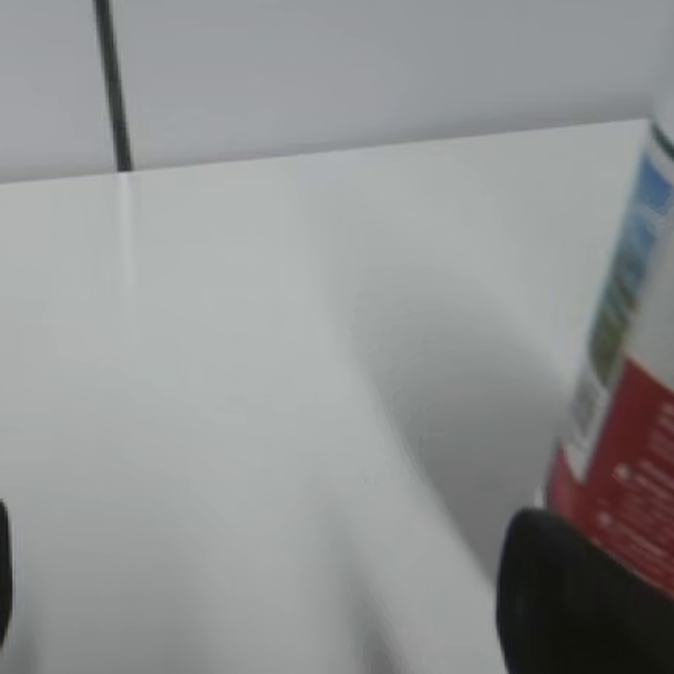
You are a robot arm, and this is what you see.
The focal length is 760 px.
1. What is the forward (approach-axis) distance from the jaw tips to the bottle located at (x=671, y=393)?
That'd be 0.015 metres.
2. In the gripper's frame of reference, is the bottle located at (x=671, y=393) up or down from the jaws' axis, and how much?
The gripper should go 0.022 metres up.
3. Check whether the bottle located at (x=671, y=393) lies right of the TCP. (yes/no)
yes
